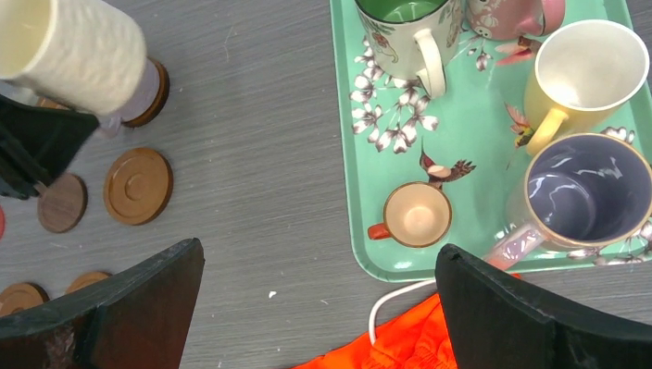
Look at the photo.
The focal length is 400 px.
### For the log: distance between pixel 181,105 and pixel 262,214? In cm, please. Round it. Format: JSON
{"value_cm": 21}

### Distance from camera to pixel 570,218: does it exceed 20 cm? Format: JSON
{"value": true}

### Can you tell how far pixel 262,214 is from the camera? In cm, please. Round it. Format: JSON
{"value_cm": 50}

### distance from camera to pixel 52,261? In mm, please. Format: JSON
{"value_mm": 577}

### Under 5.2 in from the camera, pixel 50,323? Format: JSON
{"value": true}

